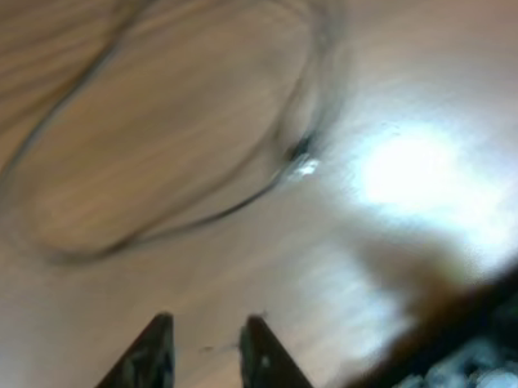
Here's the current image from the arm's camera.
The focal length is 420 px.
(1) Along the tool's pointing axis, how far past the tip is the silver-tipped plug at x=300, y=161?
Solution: 20.7cm
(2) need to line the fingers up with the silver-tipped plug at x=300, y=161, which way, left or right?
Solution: right
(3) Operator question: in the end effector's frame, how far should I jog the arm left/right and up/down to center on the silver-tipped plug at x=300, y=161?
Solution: 6.0cm to the right / 4.3cm down
